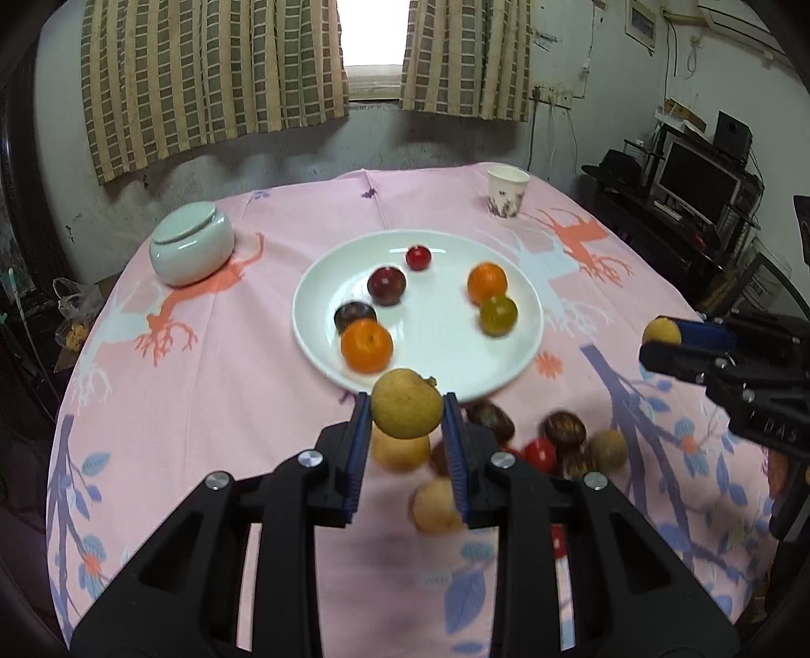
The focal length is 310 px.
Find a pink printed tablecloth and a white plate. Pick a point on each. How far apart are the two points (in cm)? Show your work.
Pink printed tablecloth: at (203, 405), depth ≈ 24.1 cm
White plate: at (512, 355), depth ≈ 28.4 cm
Difference across the image ≈ 29.6 cm
Depth difference = 28.4 − 24.1 = 4.3 cm
Total distance = √(difference across the image² + depth difference²) = √(29.6² + 4.3²) = 29.9 cm
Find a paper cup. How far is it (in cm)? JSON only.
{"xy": [508, 193], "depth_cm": 45.0}
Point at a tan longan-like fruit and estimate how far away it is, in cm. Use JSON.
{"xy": [405, 409], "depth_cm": 10.6}
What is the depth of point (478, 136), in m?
1.015
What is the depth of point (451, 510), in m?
0.171
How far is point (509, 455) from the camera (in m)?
0.078
